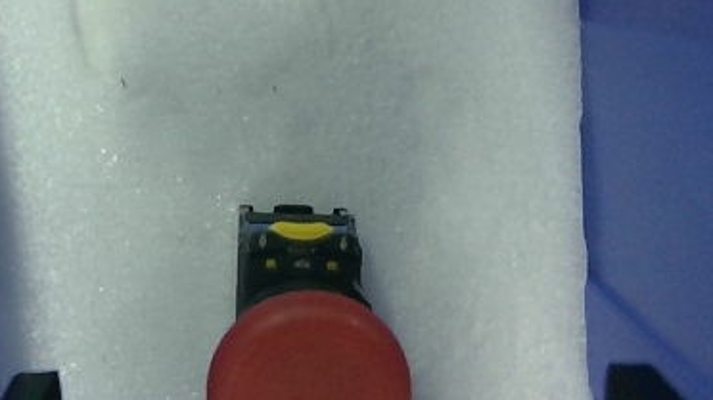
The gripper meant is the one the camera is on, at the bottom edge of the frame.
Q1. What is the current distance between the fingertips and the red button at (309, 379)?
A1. The fingertips are 0.3 inches from the red button at (309, 379).

